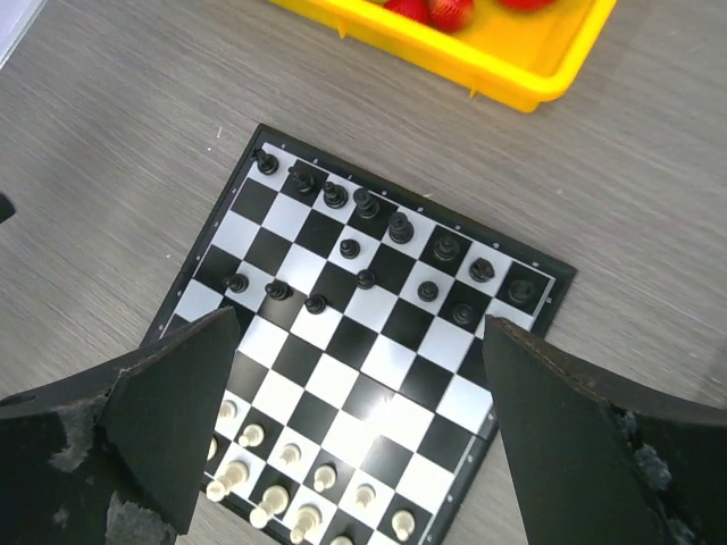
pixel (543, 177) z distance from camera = 34.8cm
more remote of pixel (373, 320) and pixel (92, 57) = pixel (92, 57)
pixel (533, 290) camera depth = 32.3cm
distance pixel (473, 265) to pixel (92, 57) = 40.8cm
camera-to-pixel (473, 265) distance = 32.6cm
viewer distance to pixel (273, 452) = 33.7cm
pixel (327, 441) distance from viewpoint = 33.2cm
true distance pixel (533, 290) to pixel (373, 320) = 11.9cm
